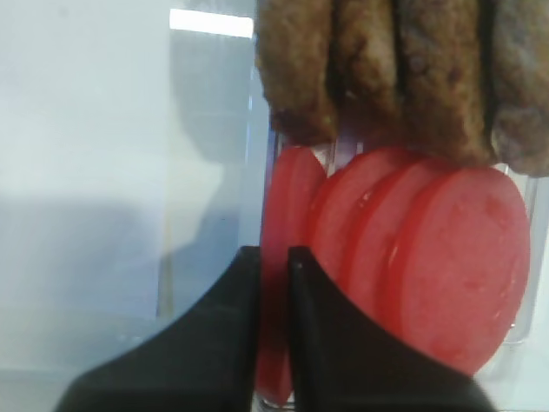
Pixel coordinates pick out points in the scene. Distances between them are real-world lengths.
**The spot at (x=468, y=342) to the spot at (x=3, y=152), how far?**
0.192 m

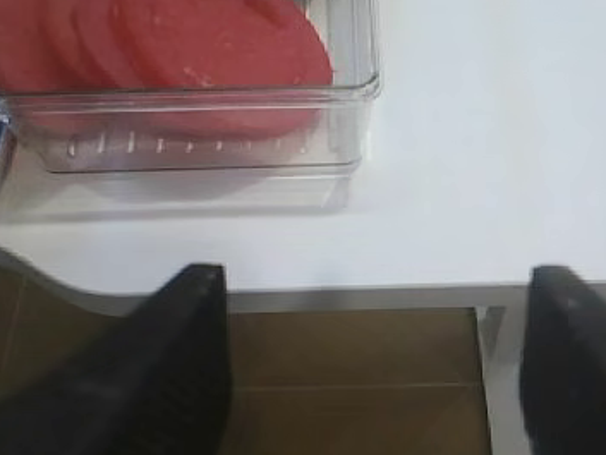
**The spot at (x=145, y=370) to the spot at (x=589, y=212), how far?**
0.245 m

